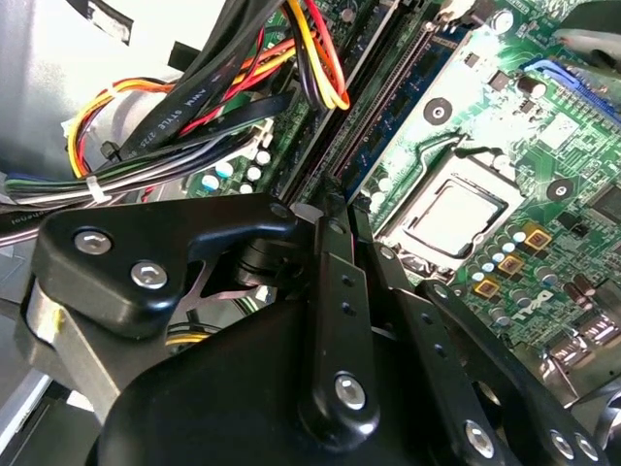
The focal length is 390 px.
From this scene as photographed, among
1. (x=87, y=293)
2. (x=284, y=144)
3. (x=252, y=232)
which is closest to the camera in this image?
(x=87, y=293)

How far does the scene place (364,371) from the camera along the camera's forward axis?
0.229ft

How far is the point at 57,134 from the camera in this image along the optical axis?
18.9 cm

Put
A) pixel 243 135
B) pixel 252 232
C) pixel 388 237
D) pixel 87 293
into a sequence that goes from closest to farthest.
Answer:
pixel 87 293 → pixel 252 232 → pixel 243 135 → pixel 388 237

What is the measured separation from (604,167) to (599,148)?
0.011 meters

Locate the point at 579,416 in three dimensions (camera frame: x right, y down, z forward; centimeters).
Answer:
(13.2, 9.0, 18.6)

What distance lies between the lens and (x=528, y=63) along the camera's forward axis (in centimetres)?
14.0

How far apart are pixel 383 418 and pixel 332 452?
14 millimetres

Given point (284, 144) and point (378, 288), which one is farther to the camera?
point (284, 144)

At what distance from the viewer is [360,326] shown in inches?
3.18

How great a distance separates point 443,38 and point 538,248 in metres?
0.115

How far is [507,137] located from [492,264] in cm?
6.6

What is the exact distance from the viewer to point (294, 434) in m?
0.060

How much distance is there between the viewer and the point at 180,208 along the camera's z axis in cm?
9.3

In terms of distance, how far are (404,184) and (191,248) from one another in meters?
0.120

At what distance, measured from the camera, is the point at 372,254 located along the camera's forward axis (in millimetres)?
126

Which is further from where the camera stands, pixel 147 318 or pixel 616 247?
pixel 616 247

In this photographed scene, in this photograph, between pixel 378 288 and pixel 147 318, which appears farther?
pixel 378 288

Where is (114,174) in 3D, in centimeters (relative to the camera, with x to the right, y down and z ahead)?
(-5.6, -1.6, 11.0)

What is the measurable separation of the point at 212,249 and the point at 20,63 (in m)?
0.154

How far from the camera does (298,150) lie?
15.7cm

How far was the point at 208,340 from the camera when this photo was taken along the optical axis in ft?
0.232

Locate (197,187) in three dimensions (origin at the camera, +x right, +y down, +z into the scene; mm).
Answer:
(-53, -21, 185)
